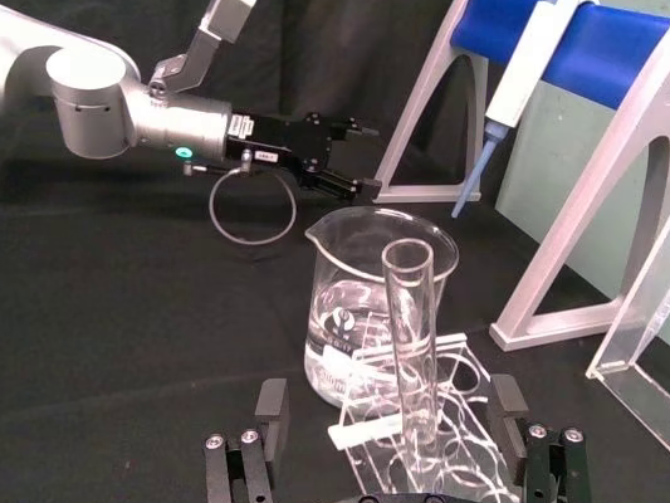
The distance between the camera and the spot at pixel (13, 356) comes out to 0.355 meters.
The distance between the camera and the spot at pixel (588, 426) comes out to 0.369 meters.
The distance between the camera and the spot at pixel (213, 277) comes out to 0.459 meters.
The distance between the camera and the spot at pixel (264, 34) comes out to 0.811 meters.
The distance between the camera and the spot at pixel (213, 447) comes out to 0.141 meters.
